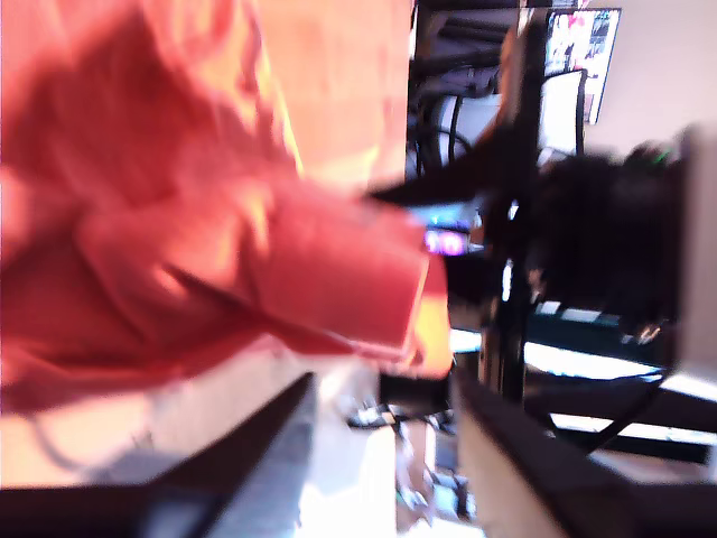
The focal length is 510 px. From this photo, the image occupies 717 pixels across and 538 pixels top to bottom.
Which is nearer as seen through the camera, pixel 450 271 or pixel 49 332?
pixel 49 332

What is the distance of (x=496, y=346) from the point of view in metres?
0.207

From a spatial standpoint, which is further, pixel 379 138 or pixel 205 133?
pixel 379 138

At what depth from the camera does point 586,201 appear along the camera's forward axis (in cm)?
19.7

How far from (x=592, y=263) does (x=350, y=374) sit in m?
0.296

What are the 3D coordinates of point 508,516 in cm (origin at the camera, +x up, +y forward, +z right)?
(-4.2, 9.1, 2.4)

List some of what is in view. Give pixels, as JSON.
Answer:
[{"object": "garment", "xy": [224, 248]}]

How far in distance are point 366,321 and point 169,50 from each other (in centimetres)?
13.5

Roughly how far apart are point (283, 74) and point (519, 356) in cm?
21.0

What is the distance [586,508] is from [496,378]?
149mm

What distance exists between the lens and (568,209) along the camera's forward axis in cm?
19.8

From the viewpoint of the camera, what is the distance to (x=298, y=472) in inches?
4.34

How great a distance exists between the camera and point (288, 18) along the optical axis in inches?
11.64

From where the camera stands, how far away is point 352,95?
41.2 centimetres

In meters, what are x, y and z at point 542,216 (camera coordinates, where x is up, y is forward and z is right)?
(0.024, 0.200, 0.067)

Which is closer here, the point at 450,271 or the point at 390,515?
the point at 450,271

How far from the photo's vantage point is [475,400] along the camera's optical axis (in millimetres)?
110

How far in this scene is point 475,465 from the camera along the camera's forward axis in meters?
0.109
